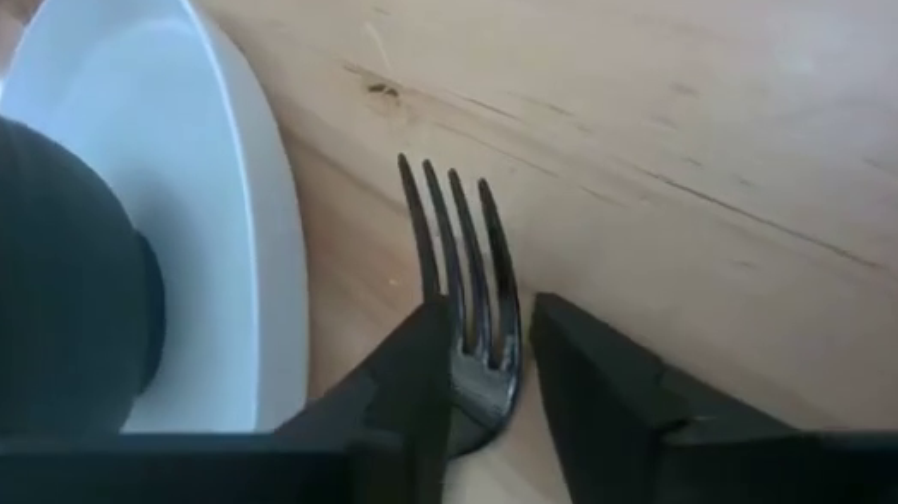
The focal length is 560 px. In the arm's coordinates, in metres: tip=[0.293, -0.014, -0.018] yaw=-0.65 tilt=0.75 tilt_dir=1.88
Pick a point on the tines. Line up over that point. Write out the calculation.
Tines: pixel (456, 242)
Going straight down, the gripper lands at: (494, 314)
Error right in the image: about -0.009 m
Error up in the image: about 0.015 m
Image right, in the arm's axes = (cos(yaw), sin(yaw)) = (cos(-0.65), sin(-0.65)) = (0.796, -0.605)
Image up, in the arm's axes = (-sin(yaw), cos(yaw)) = (0.605, 0.796)
Move = error right * image right + error up * image up = -0.009 * (0.796, -0.605) + 0.015 * (0.605, 0.796) = (0.002, 0.017) m
Target = tip + move = (0.293, -0.014) + (0.002, 0.017) = (0.295, 0.003) m
Distance to move = sqrt(0.002^2 + 0.017^2) = 0.017 m
Already lined up (within 0.02 m)? 0.017 < 0.02, so yes
